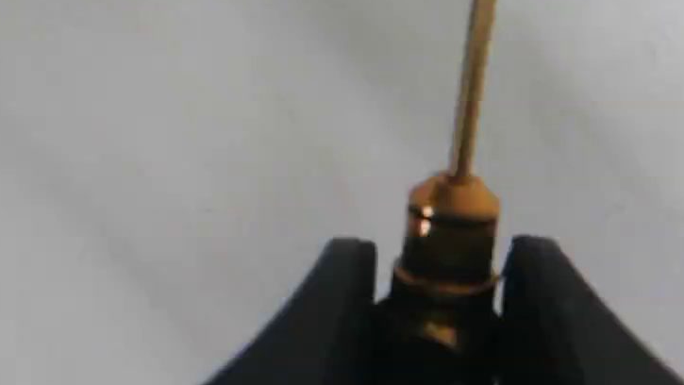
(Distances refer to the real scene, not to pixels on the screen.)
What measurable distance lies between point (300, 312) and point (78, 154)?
0.404 ft

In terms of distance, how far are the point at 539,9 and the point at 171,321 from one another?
11.4 centimetres

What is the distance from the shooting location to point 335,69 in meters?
0.18

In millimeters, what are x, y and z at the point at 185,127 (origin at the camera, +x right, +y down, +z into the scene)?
(-35, -15, 194)

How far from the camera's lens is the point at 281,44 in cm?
18.3

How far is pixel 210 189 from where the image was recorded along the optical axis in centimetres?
19.8

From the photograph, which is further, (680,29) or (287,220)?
(287,220)

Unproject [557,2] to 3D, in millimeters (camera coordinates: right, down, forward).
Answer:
(44, -39, 168)

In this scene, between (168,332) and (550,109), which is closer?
(550,109)

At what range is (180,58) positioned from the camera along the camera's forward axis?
189mm

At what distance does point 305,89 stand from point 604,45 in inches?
2.55

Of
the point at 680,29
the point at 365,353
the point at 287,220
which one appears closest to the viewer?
the point at 365,353

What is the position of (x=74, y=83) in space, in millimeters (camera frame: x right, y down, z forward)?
(-60, -25, 196)

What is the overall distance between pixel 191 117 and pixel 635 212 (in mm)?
101

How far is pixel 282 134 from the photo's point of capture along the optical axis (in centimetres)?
19.0

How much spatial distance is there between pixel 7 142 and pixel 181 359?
2.58 inches

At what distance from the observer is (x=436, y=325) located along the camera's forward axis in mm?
99

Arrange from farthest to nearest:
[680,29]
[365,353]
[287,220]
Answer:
1. [287,220]
2. [680,29]
3. [365,353]

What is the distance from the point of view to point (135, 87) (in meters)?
0.19

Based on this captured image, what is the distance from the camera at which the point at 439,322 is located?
9.9 centimetres

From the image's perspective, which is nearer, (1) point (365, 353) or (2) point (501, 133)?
(1) point (365, 353)

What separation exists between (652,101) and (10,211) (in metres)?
0.15

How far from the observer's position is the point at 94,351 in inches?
8.57
